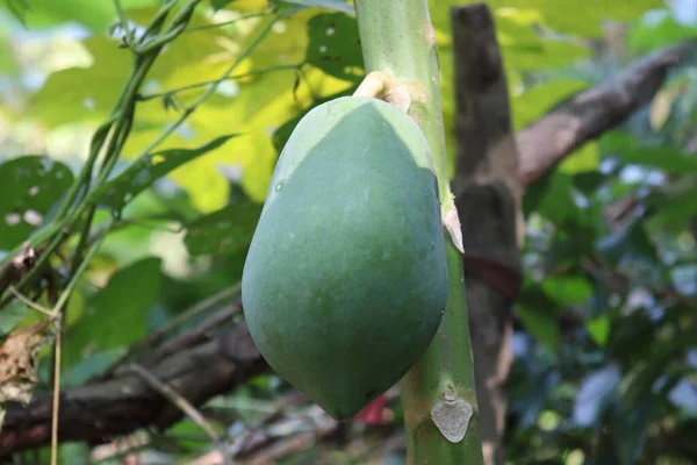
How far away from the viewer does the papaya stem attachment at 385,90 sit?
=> 676mm
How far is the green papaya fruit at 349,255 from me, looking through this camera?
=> 595mm
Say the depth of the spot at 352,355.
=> 595mm
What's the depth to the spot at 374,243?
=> 598mm
